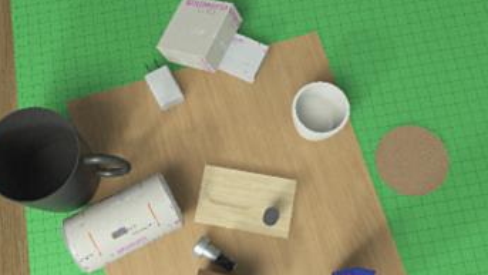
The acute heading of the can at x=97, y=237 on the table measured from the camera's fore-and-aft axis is 59 degrees.
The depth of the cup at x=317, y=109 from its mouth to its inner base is 1.8 inches.
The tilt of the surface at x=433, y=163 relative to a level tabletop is 0 degrees.
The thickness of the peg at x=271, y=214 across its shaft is 0.7 inches.
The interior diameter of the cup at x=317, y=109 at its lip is 2.2 inches.
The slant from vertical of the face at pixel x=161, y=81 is 90 degrees.
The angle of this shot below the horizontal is 74 degrees.
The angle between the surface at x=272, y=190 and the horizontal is 0 degrees.
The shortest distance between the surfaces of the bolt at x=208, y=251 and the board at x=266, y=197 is 0.6 inches.
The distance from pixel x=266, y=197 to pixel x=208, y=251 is 3.6 inches.
